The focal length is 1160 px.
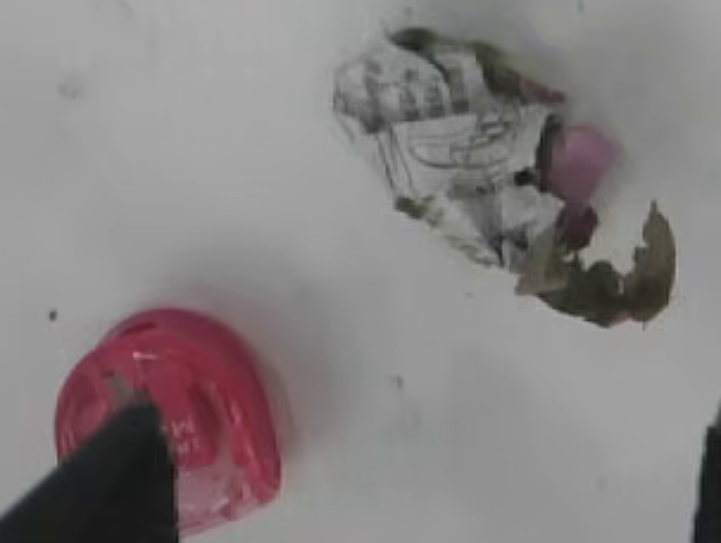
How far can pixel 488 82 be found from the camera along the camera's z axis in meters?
0.208

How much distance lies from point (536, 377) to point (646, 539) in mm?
39

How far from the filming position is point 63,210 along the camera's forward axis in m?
0.227

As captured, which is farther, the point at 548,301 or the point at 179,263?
the point at 179,263

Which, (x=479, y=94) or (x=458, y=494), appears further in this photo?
(x=458, y=494)

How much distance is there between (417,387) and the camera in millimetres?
229

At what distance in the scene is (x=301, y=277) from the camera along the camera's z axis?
226mm

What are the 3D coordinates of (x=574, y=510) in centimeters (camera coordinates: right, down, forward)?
(4.2, 4.7, 23.1)

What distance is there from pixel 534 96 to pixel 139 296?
0.085 m

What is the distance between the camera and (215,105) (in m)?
0.219

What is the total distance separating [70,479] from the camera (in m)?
0.103

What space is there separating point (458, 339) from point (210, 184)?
5.6 centimetres

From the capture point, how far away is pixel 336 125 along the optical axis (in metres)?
0.218

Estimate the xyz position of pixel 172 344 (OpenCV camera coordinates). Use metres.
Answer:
(-0.034, 0.013, 0.215)

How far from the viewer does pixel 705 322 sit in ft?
0.720

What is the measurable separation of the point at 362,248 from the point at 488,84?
0.132 ft

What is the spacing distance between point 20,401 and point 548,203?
0.375ft

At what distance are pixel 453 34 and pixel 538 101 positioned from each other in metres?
0.021

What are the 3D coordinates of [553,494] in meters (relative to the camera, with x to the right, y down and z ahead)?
(0.038, 0.044, 0.231)

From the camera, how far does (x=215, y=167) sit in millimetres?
222

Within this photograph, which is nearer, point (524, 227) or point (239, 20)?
point (524, 227)
